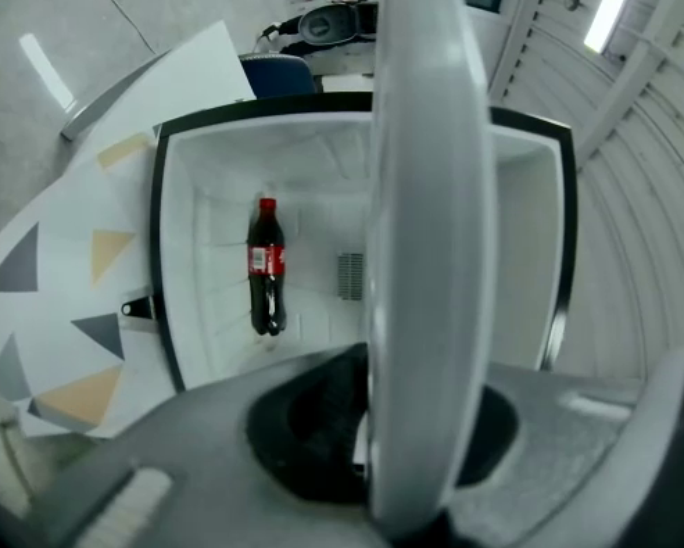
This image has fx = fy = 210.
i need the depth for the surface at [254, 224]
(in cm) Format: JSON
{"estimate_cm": 36}
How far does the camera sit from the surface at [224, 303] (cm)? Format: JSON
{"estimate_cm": 32}
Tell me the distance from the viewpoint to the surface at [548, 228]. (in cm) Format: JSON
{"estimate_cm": 16}
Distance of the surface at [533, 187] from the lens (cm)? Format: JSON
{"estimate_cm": 17}
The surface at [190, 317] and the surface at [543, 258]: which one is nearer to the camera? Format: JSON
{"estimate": "surface at [543, 258]"}
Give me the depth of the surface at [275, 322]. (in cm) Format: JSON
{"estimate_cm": 39}
